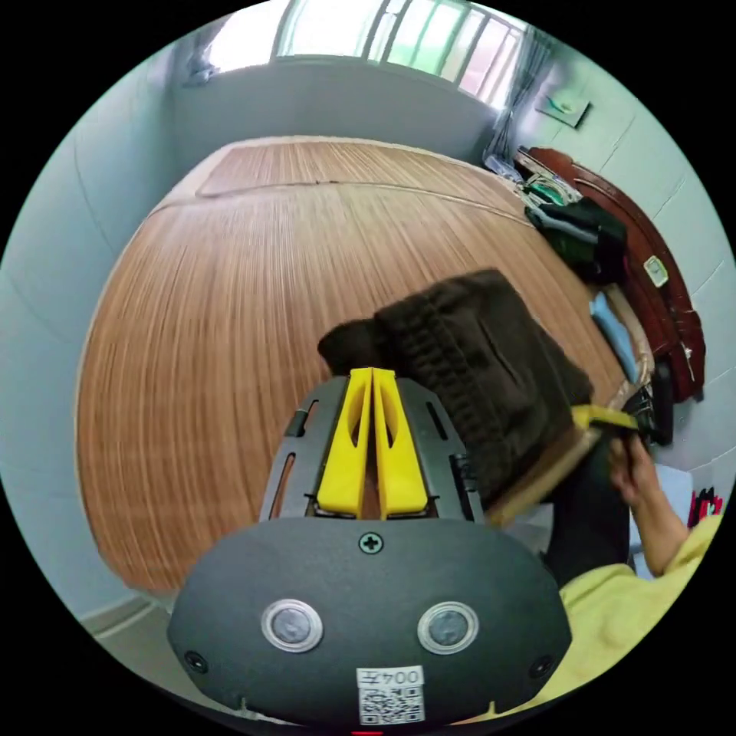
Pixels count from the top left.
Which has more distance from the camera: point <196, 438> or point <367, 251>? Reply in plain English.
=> Point <367, 251> sits farther back.
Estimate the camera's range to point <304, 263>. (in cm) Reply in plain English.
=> Somewhere near 31.3 cm.
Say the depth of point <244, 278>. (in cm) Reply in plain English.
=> 28.2 cm, roughly.
